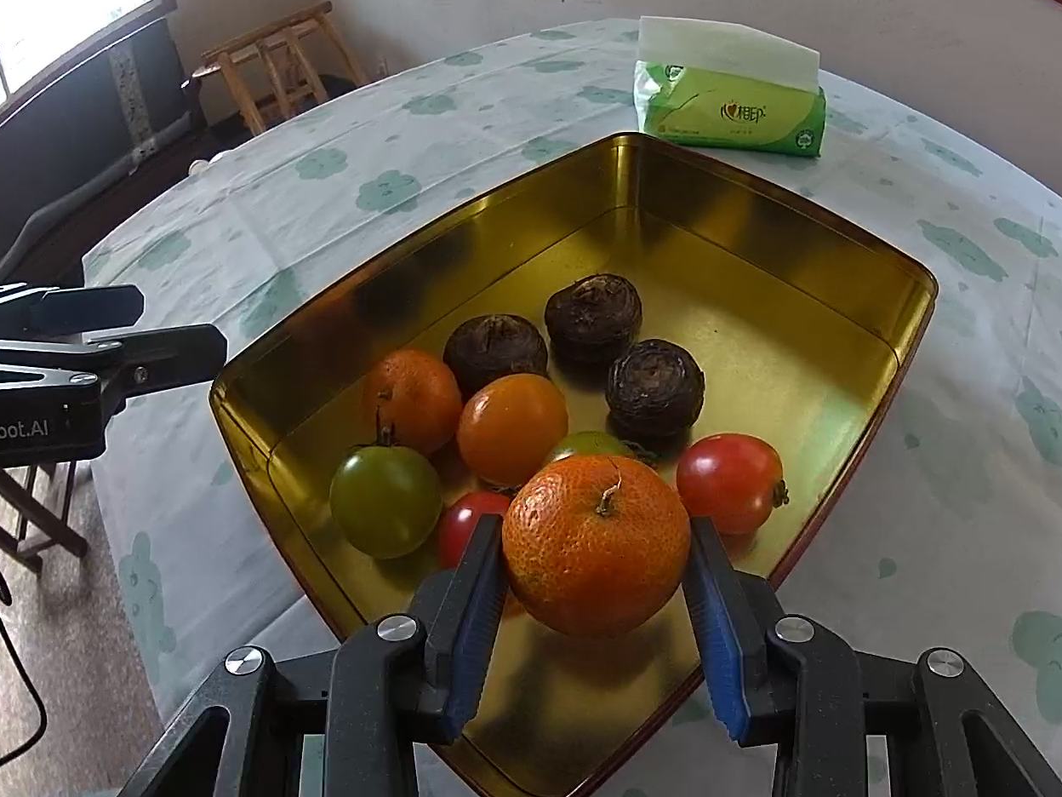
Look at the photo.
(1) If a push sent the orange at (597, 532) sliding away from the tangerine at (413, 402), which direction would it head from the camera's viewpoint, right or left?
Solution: right
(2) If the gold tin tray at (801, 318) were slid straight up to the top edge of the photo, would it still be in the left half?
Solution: no
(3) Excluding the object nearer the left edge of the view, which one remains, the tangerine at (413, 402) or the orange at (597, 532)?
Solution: the orange
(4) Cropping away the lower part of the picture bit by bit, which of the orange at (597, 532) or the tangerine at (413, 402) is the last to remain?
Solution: the tangerine
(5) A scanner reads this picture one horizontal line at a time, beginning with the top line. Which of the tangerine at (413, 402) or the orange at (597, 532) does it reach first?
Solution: the tangerine
